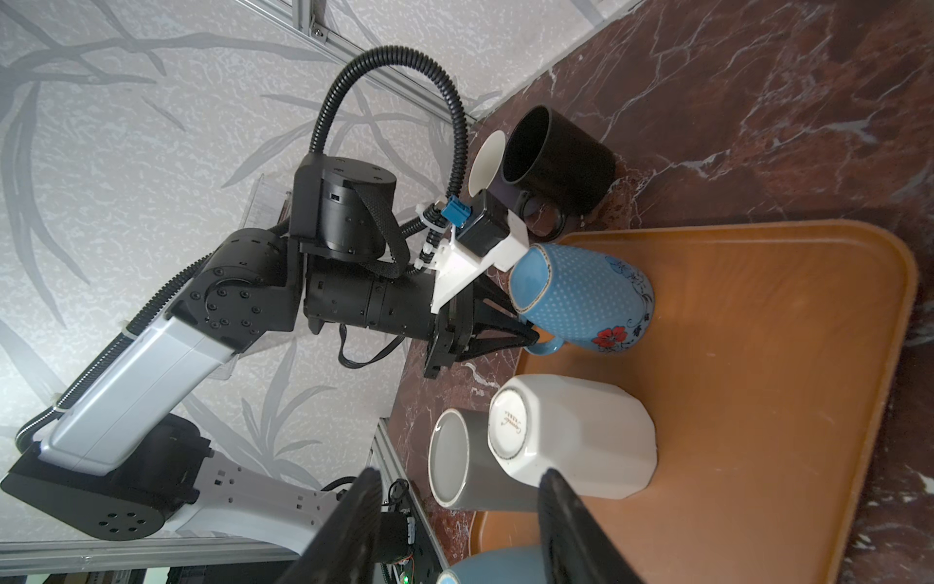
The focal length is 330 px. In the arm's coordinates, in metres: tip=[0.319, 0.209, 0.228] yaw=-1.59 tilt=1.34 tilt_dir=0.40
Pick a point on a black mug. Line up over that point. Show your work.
Black mug: at (556, 162)
Where the gripper would land: (783, 510)
Error right in the image ≈ -0.024 m
Error up in the image ≈ 0.282 m
Image right, in the arm's axes = (cos(yaw), sin(yaw)) = (cos(-1.59), sin(-1.59)) = (-0.019, -1.000)
Image up, in the arm's axes = (-sin(yaw), cos(yaw)) = (1.000, -0.019)
Move = error right × image right + error up × image up = -0.024 × (-0.019, -1.000) + 0.282 × (1.000, -0.019) = (0.282, 0.019) m
Target = tip + move = (0.319, 0.209) + (0.282, 0.019) = (0.601, 0.228) m
Distance to move = √(0.282² + 0.019²) = 0.283 m
Lined up before moving (within 0.02 m)? 0.283 ≥ 0.02, so no
